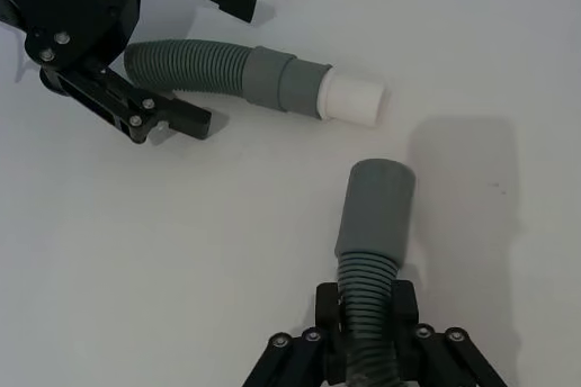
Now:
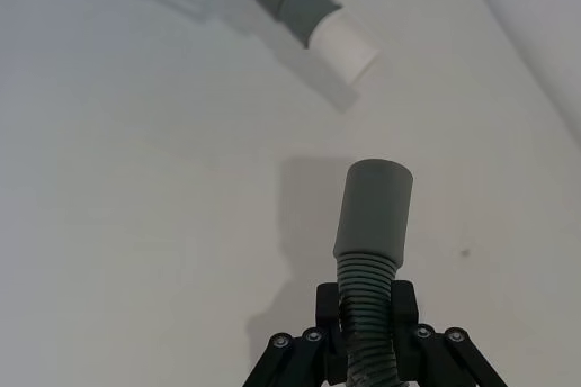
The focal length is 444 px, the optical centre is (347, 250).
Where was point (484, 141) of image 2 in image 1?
[569, 4]
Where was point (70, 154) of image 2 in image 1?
[108, 190]
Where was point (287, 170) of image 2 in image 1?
[329, 129]
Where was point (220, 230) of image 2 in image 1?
[271, 220]
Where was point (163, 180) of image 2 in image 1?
[201, 186]
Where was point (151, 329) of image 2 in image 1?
[225, 350]
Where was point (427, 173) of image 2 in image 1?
[502, 73]
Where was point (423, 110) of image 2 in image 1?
[475, 0]
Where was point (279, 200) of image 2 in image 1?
[329, 166]
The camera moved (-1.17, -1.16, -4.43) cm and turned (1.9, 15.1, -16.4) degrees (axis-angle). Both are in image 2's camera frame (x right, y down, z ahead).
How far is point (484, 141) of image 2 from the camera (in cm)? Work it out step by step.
In image 1: (569, 4)
Lens distortion: small
Corrected for the turn = (569, 4) rotated by (-1.9, -15.1, 16.4) degrees = (486, 95)
Shift in y = 95 - 141 = -46 px
Pixels from centre = 95 - 250 = -155 px
Depth = (focal length * move down - pixels from centre * move ahead) / shift = (444 * (-1.16) - (-155) * (-4.43)) / (-46) = (-515.04 - 686.65) / (-46) = -1201.69 / (-46) = 26.1 cm
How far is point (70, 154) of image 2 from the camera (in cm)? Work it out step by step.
In image 1: (108, 190)
Lens distortion: small
Corrected for the turn = (108, 190) rotated by (-1.9, -15.1, 16.4) degrees = (-35, 98)
Shift in x = -35 - 70 = -105 px
Pixels from centre = -35 - 347 = -382 px
Depth = (focal length * move right - pixels from centre * move ahead) / shift = (444 * (-1.17) - (-382) * (-4.43)) / (-105) = (-519.48 - 1692.26) / (-105) = -2211.74 / (-105) = 21.1 cm
